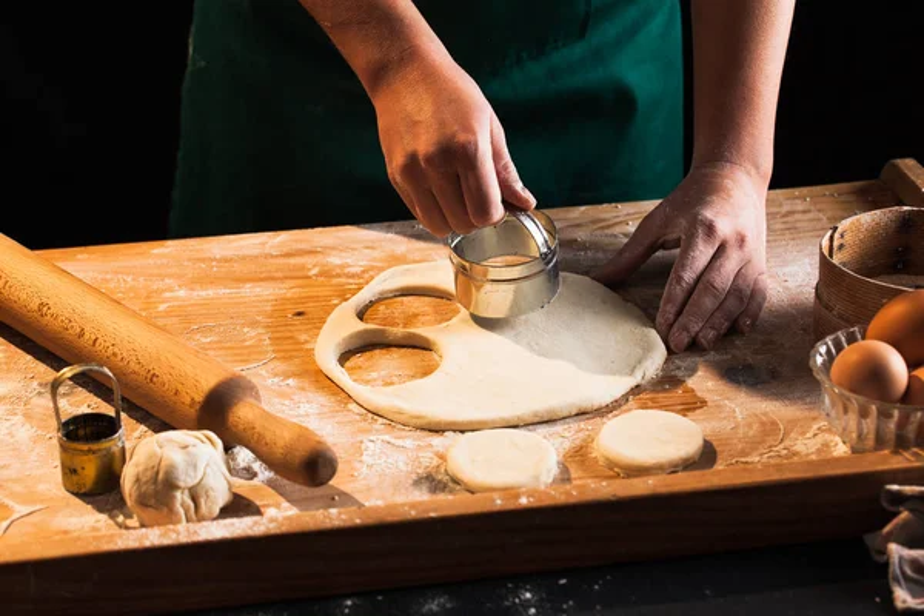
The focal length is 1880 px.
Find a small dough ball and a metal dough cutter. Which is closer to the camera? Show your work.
Small dough ball: at (177, 478), depth ≈ 117.6 cm
Metal dough cutter: at (507, 265), depth ≈ 136.1 cm
Compare the depths: 117.6 < 136.1
Answer: small dough ball
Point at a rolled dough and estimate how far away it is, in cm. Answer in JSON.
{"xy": [496, 353], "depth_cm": 137.0}
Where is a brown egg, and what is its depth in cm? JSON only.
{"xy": [872, 371], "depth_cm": 119.6}
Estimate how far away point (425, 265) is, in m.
1.489
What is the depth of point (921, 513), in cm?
115.3
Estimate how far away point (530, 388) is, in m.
1.322
